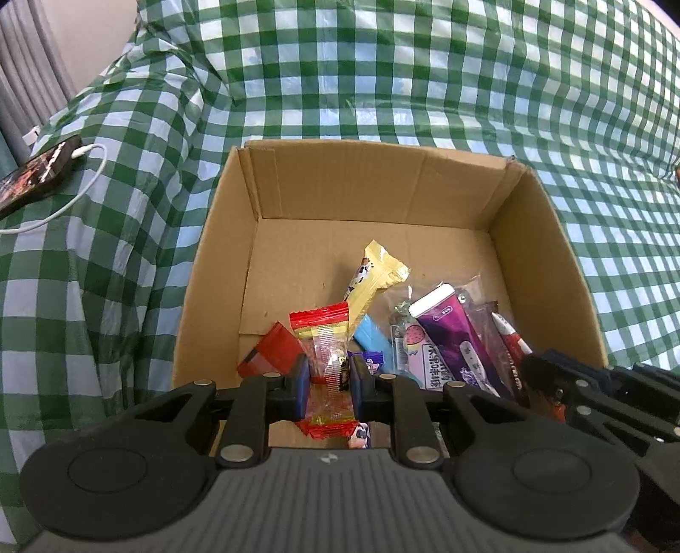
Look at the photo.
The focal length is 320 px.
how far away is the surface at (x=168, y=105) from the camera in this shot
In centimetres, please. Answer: 33 cm
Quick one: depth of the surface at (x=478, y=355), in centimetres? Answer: 22 cm
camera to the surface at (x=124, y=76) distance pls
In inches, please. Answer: 12 in
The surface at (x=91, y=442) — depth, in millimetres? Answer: 50 mm
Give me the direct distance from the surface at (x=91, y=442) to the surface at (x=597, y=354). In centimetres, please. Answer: 27 cm
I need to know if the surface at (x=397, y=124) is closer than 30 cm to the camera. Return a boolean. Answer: false
